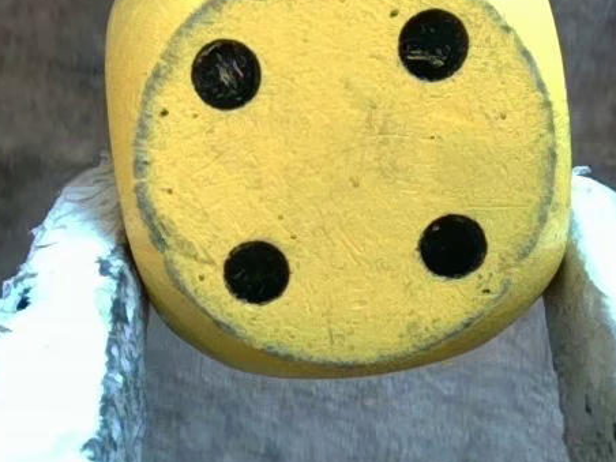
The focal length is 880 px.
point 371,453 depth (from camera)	0.568 meters
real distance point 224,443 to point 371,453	0.095 meters
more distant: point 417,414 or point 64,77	Point 417,414
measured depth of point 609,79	0.495 meters
